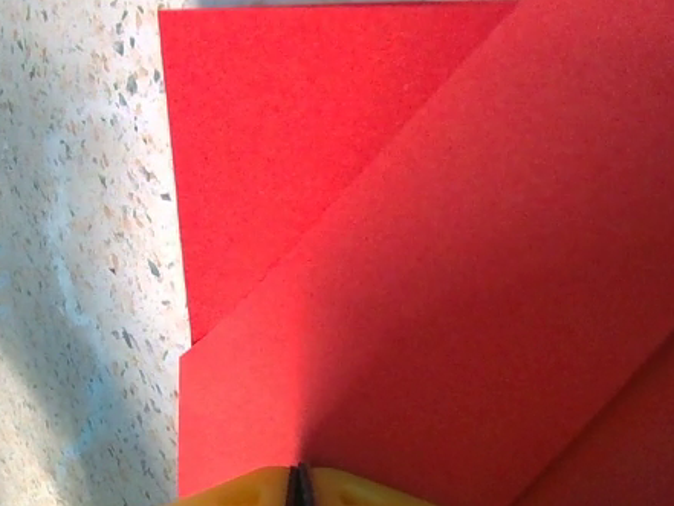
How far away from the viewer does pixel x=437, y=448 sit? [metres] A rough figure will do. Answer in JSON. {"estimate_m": 0.07}
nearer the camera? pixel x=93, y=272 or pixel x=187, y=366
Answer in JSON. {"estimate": "pixel x=187, y=366"}
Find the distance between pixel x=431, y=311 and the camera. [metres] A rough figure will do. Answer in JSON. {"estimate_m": 0.07}
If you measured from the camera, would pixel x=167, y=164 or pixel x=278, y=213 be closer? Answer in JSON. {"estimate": "pixel x=278, y=213"}
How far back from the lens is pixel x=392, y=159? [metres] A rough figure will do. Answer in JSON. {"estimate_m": 0.07}
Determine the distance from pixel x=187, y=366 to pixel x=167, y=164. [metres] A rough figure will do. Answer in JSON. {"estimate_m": 0.04}
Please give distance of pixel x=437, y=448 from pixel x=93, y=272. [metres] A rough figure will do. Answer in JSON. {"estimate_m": 0.10}
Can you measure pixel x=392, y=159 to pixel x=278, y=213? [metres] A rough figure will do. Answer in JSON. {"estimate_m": 0.02}
